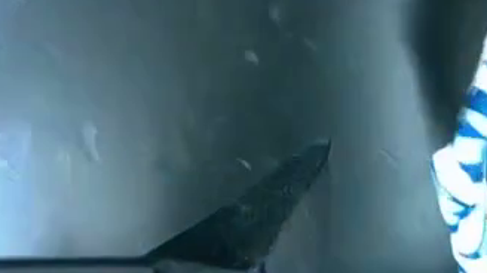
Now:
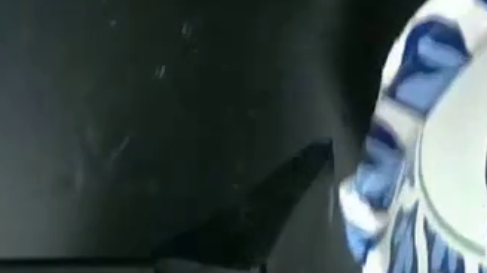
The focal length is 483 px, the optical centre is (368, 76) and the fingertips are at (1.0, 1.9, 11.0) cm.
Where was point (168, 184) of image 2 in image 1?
[257, 163]
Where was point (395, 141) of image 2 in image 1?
out of view
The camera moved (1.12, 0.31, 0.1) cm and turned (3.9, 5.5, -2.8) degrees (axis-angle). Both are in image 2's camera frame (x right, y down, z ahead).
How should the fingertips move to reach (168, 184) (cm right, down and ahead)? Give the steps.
Match in image 1: (257, 163)
Lens distortion: small
Corrected for the turn = (257, 163) rotated by (-3.9, -5.5, 2.8) degrees = (200, 193)
Shift in x = 200 - 168 = 32 px
Pixels from centre = 200 - 368 = -168 px
Depth = (focal length × move right - pixels from centre × move ahead) / shift = (483 × 1.12 - (-168) × 0.1) / 32 = (540.96 - (-16.8)) / 32 = 557.76 / 32 = 17.4 cm
Right of the camera = (x - centre x) × depth / focal length = (168 - 368) × 17.4 / 483 = -7.2 cm
Down from the camera = (y - centre y) × depth / focal length = (184 - 76) × 17.4 / 483 = 3.9 cm
Offset = (right, down, depth) - fingertips = (-7.2, 3.9, 17.4) - (1.0, 1.9, 11.0) = (-8.2, 2.0, 6.4) cm
Between the fingers? no
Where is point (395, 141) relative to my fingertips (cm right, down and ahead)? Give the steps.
Match in image 1: out of view, so can't triangulate
Depth ≈ 11.3 cm
Right of the camera = (x - centre x) × depth / focal length = (395 - 368) × 11.3 / 483 = 0.6 cm
Down from the camera = (y - centre y) × depth / focal length = (141 - 76) × 11.3 / 483 = 1.5 cm
Offset = (right, down, depth) - fingertips = (0.6, 1.5, 11.3) - (1.0, 1.9, 11.0) = (-0.4, -0.4, 0.3) cm
Between the fingers? yes
